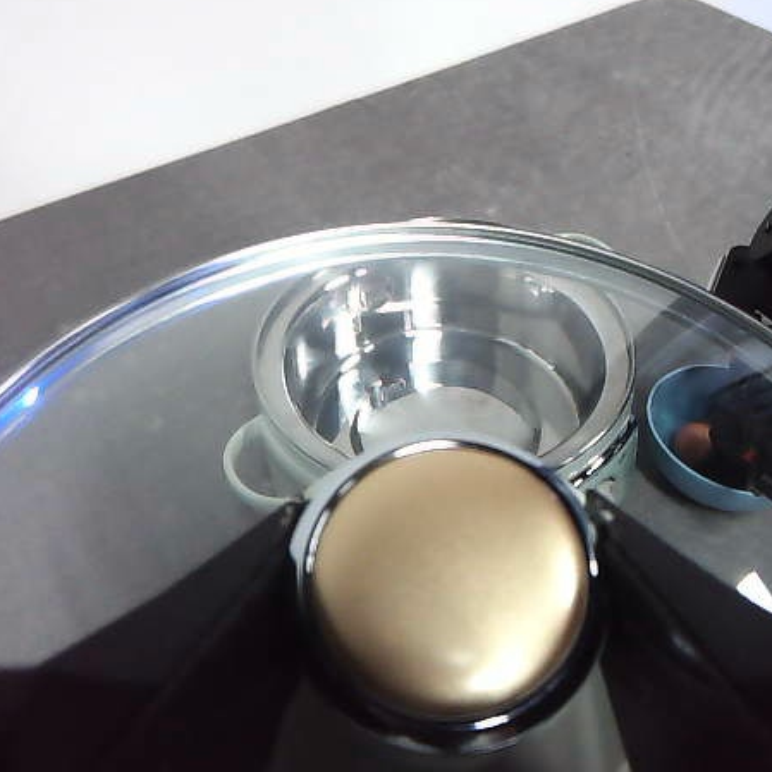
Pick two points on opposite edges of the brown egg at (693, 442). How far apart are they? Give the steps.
True size ≈ 2.9 cm
Opposite edges: (679, 457), (709, 426)
Apparent size = √((709 - 679)² + (457 - 426)²) = 43 px
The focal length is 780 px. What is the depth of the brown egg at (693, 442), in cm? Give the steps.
Distance = focal length × true size / apparent size = 780 × 2.9 / 43 = 52.6 cm
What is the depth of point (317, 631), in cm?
9.5
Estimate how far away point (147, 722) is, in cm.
7.2
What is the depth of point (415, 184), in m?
0.825
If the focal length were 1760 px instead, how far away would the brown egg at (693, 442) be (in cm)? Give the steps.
Distance = focal length × true size / apparent size = 1760 × 2.9 / 43 = 118.7 cm
